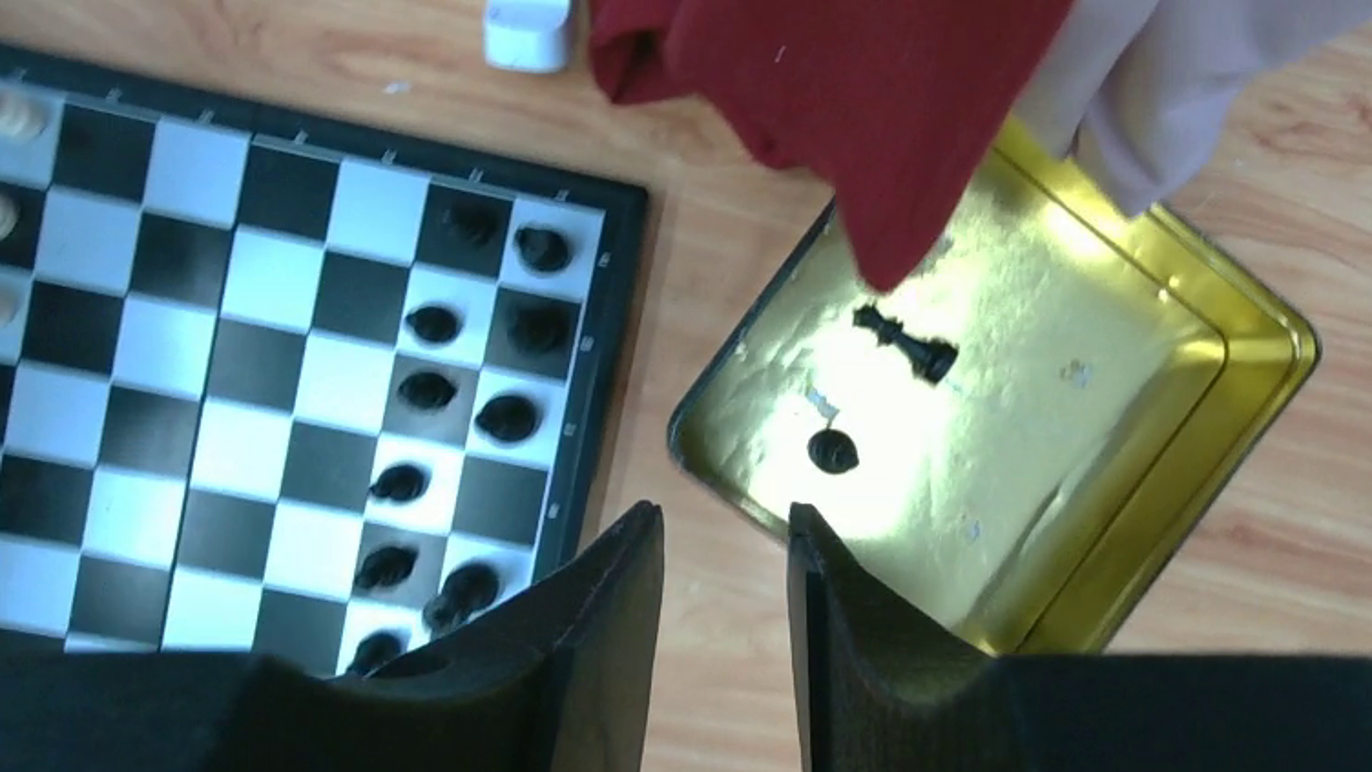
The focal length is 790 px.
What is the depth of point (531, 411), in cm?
28.9
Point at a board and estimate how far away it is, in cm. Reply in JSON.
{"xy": [223, 260], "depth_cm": 28.0}
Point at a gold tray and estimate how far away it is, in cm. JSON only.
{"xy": [1028, 491], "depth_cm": 31.9}
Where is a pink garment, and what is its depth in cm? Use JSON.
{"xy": [1163, 44], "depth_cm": 18.1}
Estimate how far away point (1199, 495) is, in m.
0.277
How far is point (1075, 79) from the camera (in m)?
0.207
